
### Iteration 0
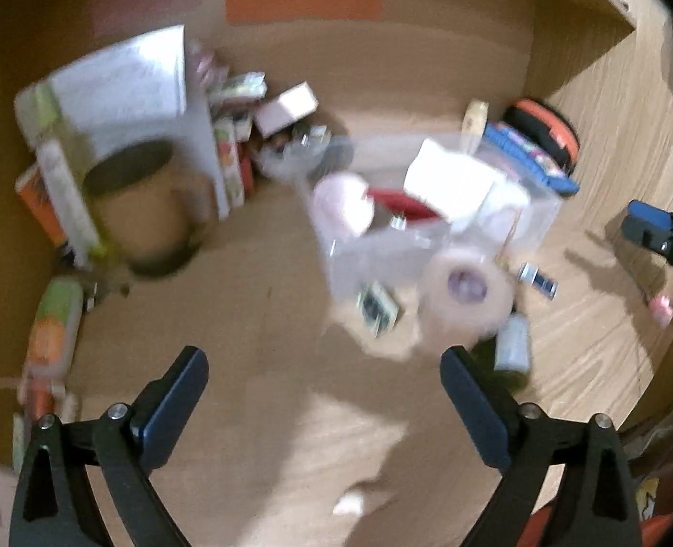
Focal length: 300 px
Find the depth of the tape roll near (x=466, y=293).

The camera is 18 cm from the tape roll near (x=466, y=293).

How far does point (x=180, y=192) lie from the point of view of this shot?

Roughly 23 cm.

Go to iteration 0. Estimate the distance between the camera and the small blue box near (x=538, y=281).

Roughly 26 cm.

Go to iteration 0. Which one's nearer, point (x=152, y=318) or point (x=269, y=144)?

Pretty sure it's point (x=152, y=318).


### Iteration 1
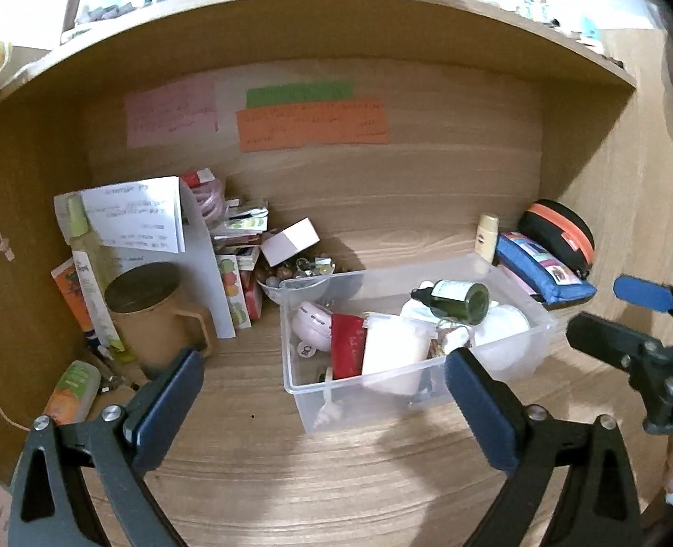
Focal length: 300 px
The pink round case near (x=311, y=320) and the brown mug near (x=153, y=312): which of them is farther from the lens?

The pink round case is deeper.

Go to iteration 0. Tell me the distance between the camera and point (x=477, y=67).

It's roughly 37 cm from the lens.

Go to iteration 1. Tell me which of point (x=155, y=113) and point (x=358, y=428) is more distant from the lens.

Point (x=155, y=113) is the farther one.

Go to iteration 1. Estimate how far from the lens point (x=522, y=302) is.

27 cm, roughly.

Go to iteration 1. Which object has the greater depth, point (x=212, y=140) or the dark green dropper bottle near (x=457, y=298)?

It would be point (x=212, y=140).

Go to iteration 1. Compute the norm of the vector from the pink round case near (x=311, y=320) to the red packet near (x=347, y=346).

About 4 cm.

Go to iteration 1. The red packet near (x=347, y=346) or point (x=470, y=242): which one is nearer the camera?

The red packet near (x=347, y=346), I think.

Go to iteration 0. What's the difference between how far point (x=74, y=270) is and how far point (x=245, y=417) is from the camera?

6 cm.

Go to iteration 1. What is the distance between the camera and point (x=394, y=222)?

Around 45 cm.

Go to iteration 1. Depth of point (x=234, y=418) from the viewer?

I'd say 25 cm.

